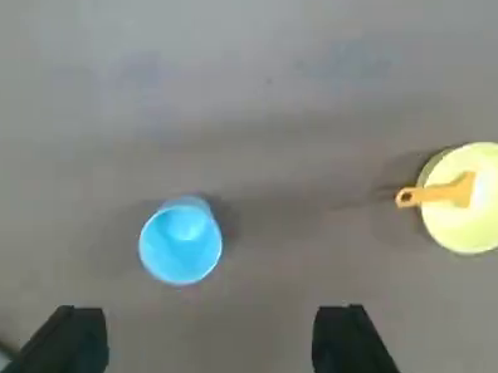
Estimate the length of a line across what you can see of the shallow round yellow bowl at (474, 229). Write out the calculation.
True size ≈ 11.5 cm
Edge pixels: (463, 145), (489, 249)
Apparent size = √((489 - 463)² + (249 - 145)²) = 107 px
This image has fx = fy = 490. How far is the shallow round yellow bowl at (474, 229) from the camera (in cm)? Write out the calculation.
Depth = focal length × true size / apparent size = 490 × 11.5 / 107 = 52.7 cm
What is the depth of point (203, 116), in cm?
51.4
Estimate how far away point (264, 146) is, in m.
0.524
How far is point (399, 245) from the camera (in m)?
0.557
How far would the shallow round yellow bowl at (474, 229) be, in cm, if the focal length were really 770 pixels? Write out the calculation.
Depth = focal length × true size / apparent size = 770 × 11.5 / 107 = 82.8 cm
